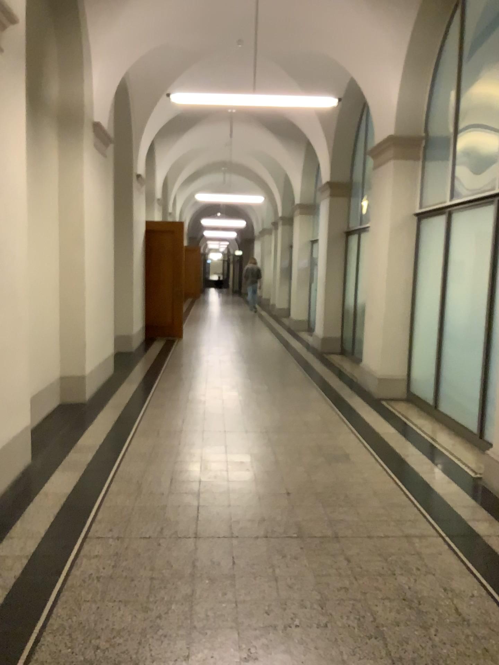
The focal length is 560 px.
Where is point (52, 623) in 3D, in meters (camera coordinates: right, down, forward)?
(-0.83, 1.23, 2.34)

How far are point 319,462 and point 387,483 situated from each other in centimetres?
58

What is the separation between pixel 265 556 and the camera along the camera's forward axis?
2936mm

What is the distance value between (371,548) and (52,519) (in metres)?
1.84

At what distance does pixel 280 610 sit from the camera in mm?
2494

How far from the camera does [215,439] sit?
15.8 ft

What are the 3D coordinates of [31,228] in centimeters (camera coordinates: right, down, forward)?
(-192, -89, 489)

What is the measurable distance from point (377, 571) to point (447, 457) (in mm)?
1987

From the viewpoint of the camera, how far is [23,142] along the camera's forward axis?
3.73 m

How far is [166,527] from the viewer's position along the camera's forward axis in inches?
127

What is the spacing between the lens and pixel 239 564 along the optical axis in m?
2.85

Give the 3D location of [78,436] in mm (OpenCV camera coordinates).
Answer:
(-1457, 894, 4723)

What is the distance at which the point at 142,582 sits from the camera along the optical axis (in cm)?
267

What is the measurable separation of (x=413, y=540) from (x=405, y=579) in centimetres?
42

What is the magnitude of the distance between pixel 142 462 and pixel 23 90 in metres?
2.73

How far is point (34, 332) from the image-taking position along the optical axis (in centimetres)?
446

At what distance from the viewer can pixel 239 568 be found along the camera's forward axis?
2807 millimetres
